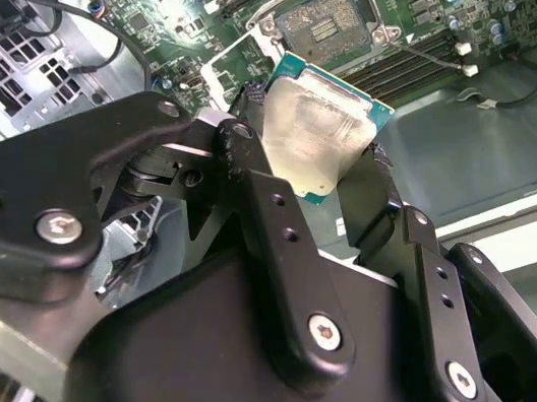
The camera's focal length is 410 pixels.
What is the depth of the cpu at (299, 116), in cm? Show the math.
Physical size ≈ 4.5 cm
Endpoints: (263, 87), (356, 161)
Size in pixels = √((356 − 263)² + (161 − 87)²) = 119 px
Depth = focal length × physical size / size in pixels = 410 × 4.5 / 119 = 15.5 cm
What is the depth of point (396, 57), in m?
0.318
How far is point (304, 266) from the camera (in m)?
0.073
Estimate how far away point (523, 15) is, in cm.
29.8
